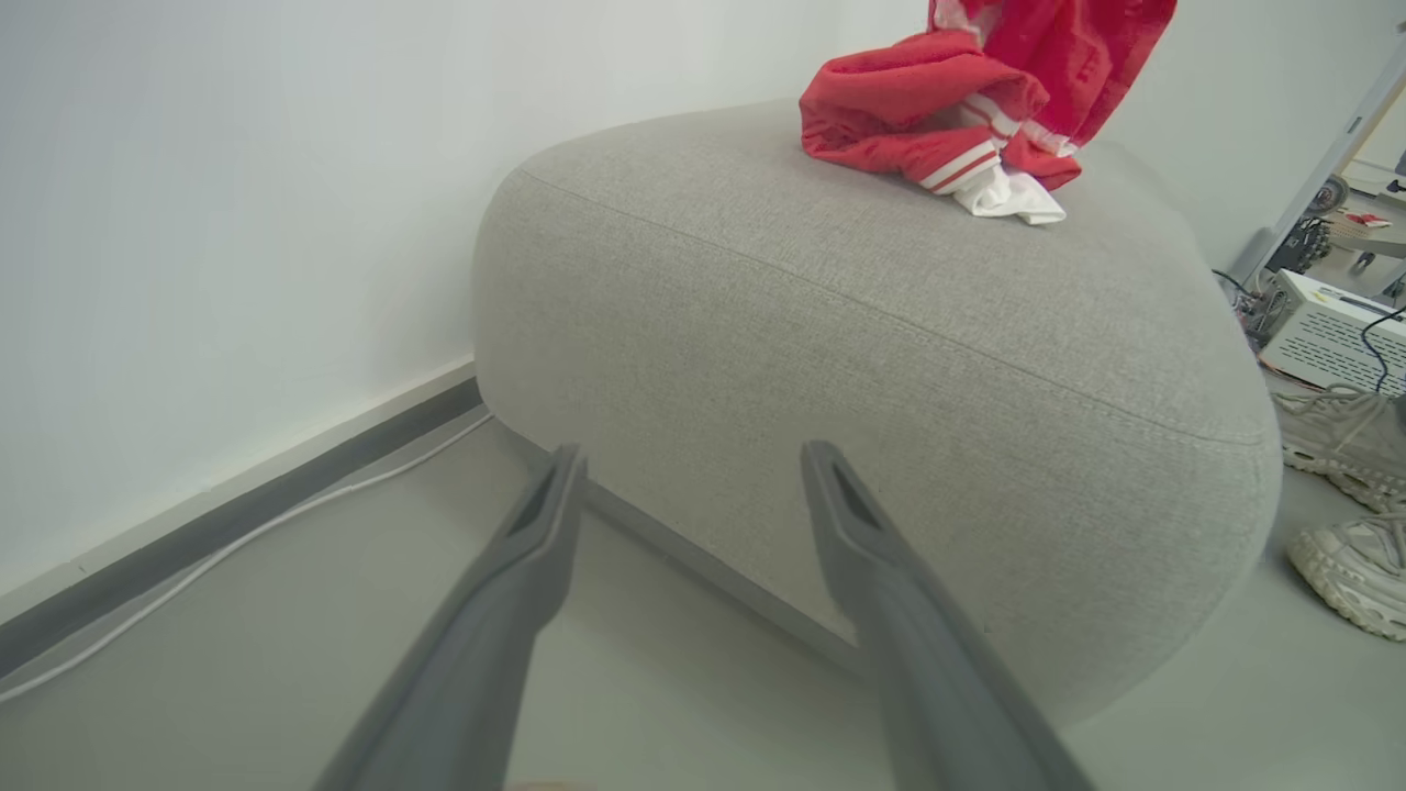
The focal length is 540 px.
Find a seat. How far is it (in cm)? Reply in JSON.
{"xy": [879, 361], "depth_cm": 28.8}
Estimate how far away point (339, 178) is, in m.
0.432
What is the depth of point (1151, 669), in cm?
29.2
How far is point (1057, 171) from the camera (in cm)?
37.9
